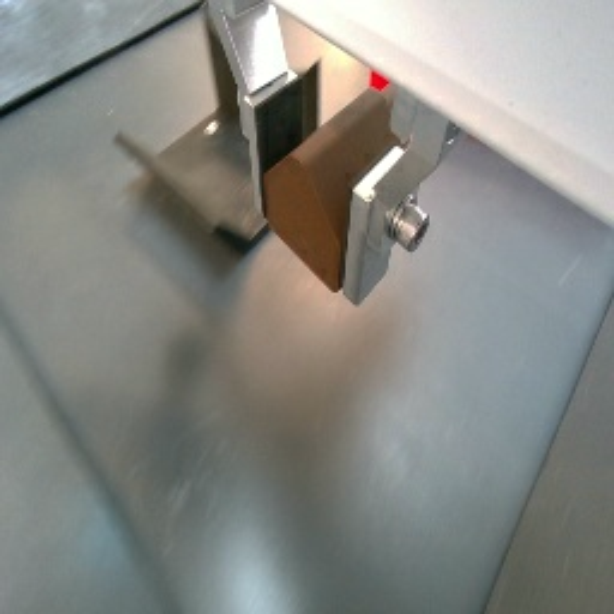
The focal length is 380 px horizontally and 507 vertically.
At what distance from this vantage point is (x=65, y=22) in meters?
0.395

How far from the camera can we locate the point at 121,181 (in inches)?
12.53

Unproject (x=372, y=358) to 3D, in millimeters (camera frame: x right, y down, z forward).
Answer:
(45, 24, 230)

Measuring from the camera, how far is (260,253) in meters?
0.274

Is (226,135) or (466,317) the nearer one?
(466,317)

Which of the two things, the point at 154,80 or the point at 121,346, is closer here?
the point at 121,346

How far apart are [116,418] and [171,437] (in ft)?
0.118

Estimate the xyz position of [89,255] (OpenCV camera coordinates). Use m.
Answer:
(-0.158, -0.029, 0.279)

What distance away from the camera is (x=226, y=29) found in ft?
0.391

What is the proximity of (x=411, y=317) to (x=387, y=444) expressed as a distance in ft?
0.225

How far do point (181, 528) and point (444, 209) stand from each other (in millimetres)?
245

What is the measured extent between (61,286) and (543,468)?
0.313 meters

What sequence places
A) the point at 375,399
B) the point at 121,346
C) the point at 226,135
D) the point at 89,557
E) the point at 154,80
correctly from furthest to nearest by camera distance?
the point at 154,80 → the point at 226,135 → the point at 121,346 → the point at 375,399 → the point at 89,557

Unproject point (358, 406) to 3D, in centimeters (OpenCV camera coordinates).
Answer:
(3.4, 4.3, 21.6)

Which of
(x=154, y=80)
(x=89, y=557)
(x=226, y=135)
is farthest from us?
(x=154, y=80)

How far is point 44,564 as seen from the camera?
0.153 meters

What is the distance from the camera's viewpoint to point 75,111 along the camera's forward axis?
0.371 m

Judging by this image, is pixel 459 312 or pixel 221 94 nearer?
pixel 459 312

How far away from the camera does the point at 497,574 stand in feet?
0.573

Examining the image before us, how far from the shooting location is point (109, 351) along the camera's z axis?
0.785 ft

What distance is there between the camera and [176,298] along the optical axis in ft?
0.844

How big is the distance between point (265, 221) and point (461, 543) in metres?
0.196
